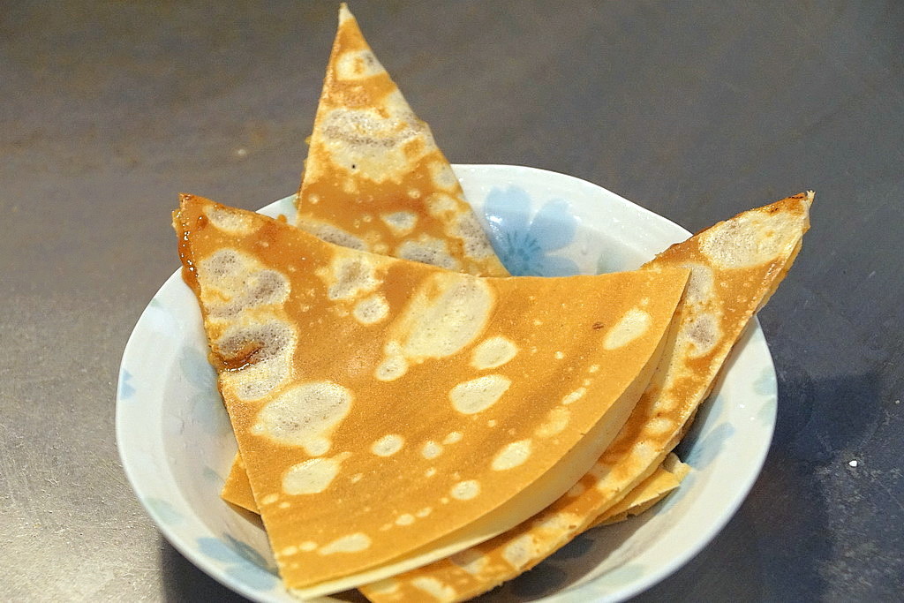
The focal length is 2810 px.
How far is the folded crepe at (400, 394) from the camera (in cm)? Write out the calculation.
Endpoints: (182, 278), (687, 278)
Physical span ≈ 13.1 cm
Span in pixels = 687 − 182 = 505 px
Distance = focal length × physical span / span in pixels = 2810 × 13.1 / 505 = 72.9 cm
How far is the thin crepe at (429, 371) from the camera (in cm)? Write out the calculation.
Endpoints: (181, 272), (687, 272)
Physical span ≈ 13.1 cm
Span in pixels = 687 − 181 = 506 px
Distance = focal length × physical span / span in pixels = 2810 × 13.1 / 506 = 72.7 cm
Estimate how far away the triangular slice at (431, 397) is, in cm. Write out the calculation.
Endpoints: (183, 277), (688, 277)
Physical span ≈ 13.1 cm
Span in pixels = 688 − 183 = 505 px
Distance = focal length × physical span / span in pixels = 2810 × 13.1 / 505 = 72.9 cm
